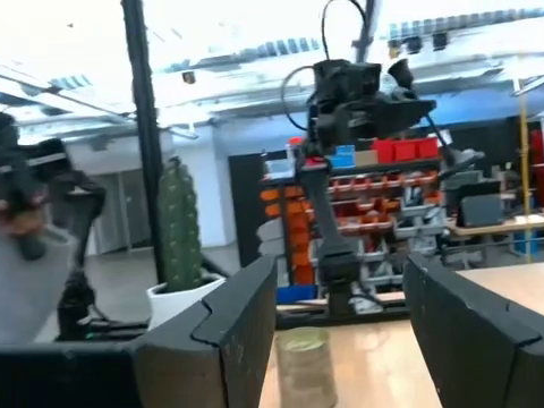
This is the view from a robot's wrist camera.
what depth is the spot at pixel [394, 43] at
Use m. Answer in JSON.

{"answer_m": 4.272}

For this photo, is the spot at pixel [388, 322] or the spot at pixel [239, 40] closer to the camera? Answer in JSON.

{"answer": "spot at pixel [388, 322]"}

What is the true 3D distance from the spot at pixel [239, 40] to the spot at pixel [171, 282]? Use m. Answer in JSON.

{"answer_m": 3.849}

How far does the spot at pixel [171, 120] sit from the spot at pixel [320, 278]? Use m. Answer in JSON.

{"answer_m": 5.024}

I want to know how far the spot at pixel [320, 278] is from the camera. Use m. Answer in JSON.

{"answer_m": 0.755}

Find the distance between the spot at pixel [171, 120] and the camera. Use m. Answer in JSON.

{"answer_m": 5.355}

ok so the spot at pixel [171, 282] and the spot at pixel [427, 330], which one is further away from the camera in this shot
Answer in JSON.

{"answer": "spot at pixel [171, 282]"}

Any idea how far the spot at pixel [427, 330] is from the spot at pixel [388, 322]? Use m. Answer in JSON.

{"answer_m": 0.705}

